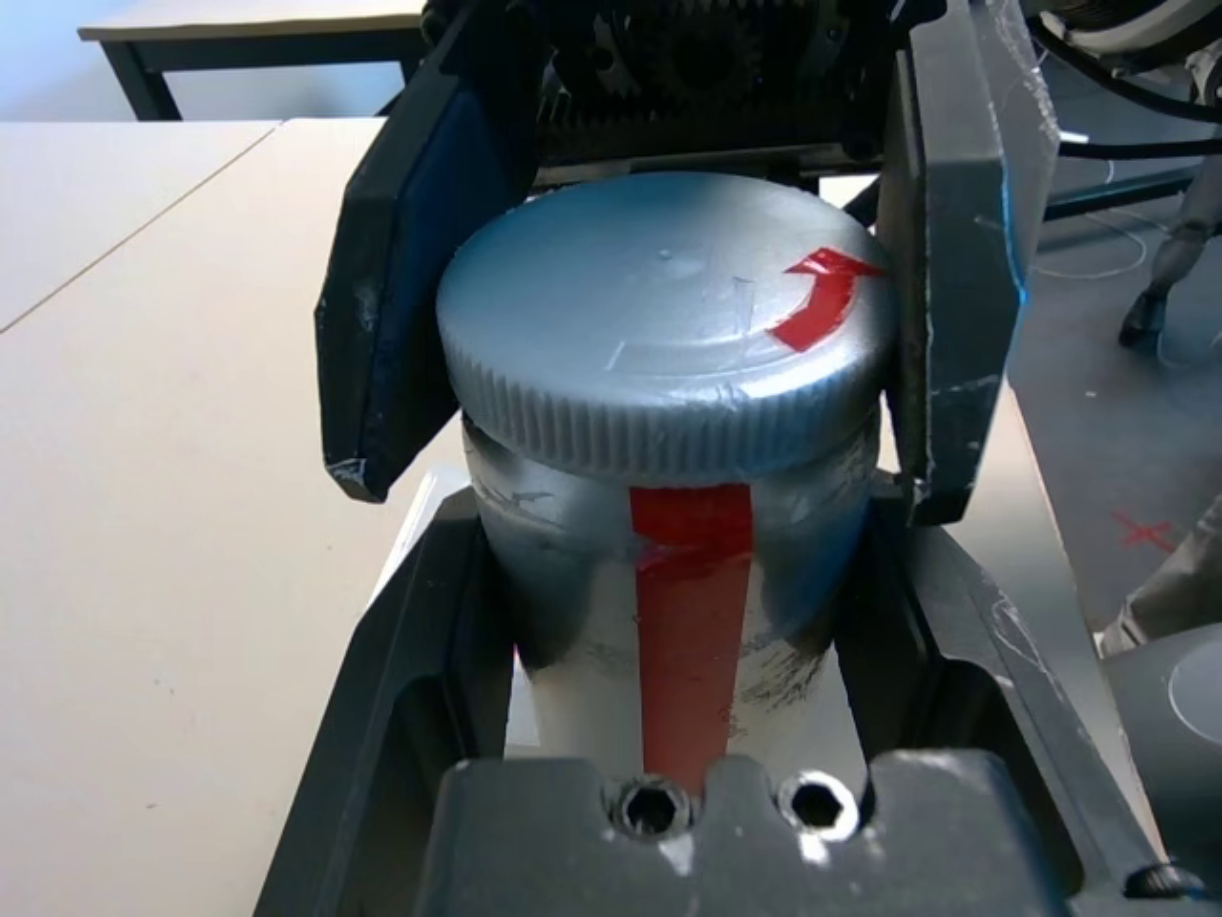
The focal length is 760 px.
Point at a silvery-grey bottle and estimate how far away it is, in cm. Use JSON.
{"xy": [669, 342], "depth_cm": 7.6}
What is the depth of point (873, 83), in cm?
12.4
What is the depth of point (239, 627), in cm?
29.1
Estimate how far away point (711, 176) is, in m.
0.102
